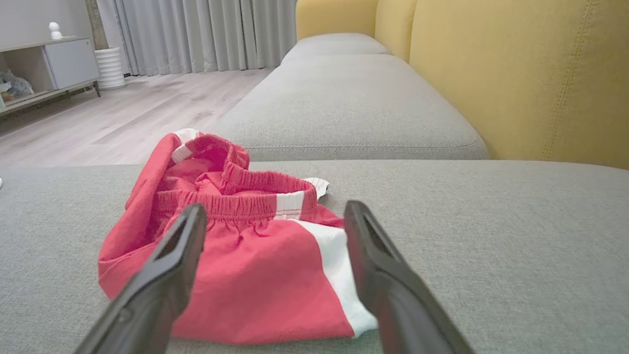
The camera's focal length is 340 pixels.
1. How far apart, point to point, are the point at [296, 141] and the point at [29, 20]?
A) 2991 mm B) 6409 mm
A) 2991 mm
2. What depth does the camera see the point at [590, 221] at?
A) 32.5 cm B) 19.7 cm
A) 32.5 cm
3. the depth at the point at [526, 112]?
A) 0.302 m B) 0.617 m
B) 0.617 m
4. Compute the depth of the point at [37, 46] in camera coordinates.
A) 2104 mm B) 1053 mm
A) 2104 mm
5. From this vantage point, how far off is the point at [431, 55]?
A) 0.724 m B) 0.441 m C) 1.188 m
C) 1.188 m
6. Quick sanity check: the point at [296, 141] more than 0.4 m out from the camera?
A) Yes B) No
A) Yes
